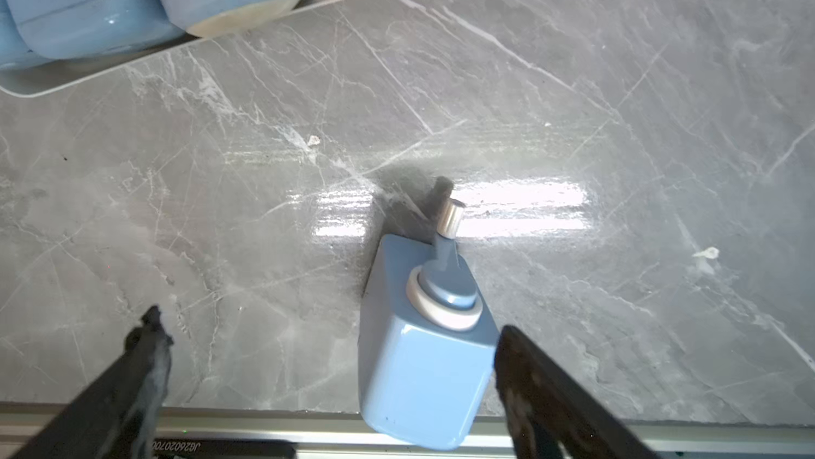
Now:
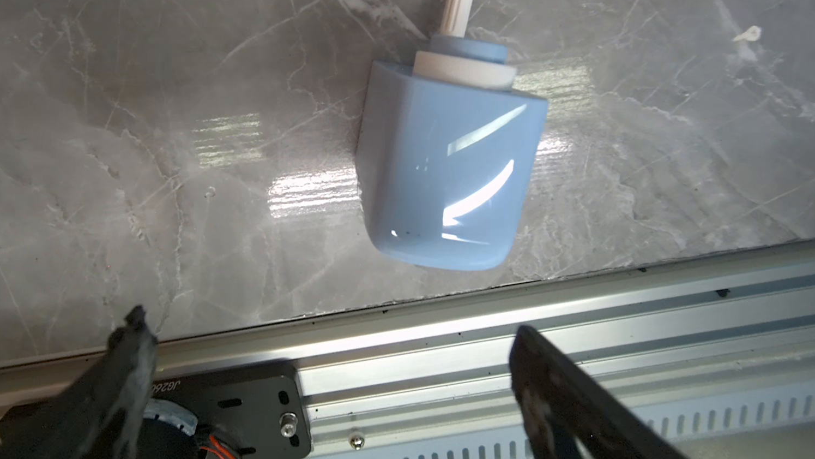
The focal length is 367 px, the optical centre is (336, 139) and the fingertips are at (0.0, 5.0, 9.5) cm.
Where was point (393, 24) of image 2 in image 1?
[402, 206]
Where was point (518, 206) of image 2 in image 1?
[469, 418]
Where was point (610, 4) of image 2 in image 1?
[585, 214]
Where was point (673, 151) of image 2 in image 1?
[635, 334]
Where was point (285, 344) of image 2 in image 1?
[288, 429]
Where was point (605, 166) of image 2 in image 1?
[573, 336]
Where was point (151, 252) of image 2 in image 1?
[191, 343]
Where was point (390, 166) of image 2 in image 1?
[377, 366]
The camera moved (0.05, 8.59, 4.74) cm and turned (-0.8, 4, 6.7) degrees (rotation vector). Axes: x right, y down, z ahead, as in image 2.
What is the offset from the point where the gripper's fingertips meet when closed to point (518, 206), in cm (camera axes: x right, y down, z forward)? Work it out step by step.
Same point in image 1: (469, 418)
Lens distortion: small, but non-square pixels can throw off triangulation
Estimated depth ≈ 12.6 cm
Right of the camera ≈ 6.3 cm
Down from the camera ≈ 2.1 cm
Offset = (right, down, depth) − fingertips = (6.3, 2.1, 12.6) − (0.0, 5.0, 9.5) = (6.3, -2.9, 3.1) cm
Is that point where the fingertips would close? no
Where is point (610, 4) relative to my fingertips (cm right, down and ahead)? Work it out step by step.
Same point in image 1: (585, 214)
Lens distortion: small, but non-square pixels can throw off triangulation
Estimated depth ≈ 18.4 cm
Right of the camera ≈ 13.8 cm
Down from the camera ≈ -6.4 cm
Offset = (right, down, depth) − fingertips = (13.8, -6.4, 18.4) − (0.0, 5.0, 9.5) = (13.8, -11.4, 8.9) cm
Is that point where the fingertips would close? no
